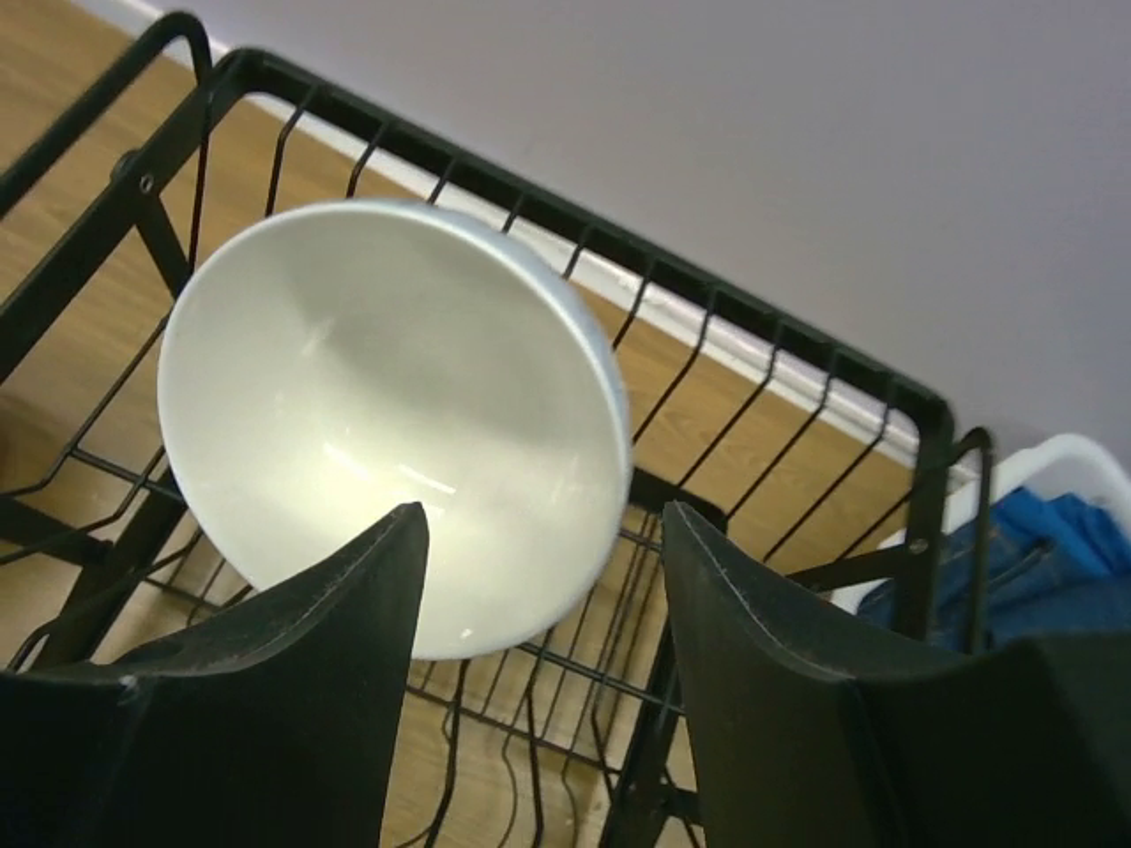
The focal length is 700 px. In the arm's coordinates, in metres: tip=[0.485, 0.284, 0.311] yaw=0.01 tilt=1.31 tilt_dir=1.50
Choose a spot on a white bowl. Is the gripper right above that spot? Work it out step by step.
White bowl: pixel (371, 357)
Going straight down, the gripper lands at: (499, 571)
Offset right in the picture ≈ -0.039 m
Offset up in the picture ≈ 0.052 m
Picture right, in the arm's axes = (cos(yaw), sin(yaw)) = (cos(0.01), sin(0.01)) = (1.000, 0.010)
Picture up, in the arm's axes = (-sin(yaw), cos(yaw)) = (-0.010, 1.000)
Move = offset right × picture right + offset up × picture up = -0.039 × (1.000, 0.010) + 0.052 × (-0.010, 1.000) = (-0.040, 0.052) m
Target = tip + move = (0.485, 0.284) + (-0.040, 0.052) = (0.445, 0.336) m
Distance to move = √((-0.040)² + 0.052²) = 0.066 m
Lined up (within 0.02 m)? 0.066 ≥ 0.02, so no
